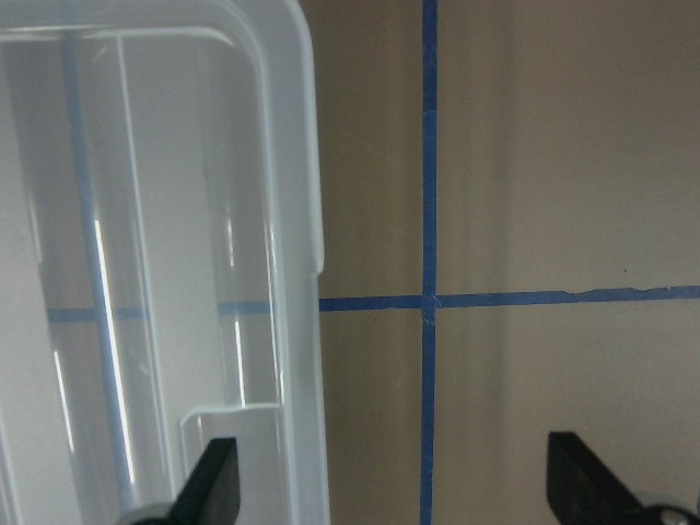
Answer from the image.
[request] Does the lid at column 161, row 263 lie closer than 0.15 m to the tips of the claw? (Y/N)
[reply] N
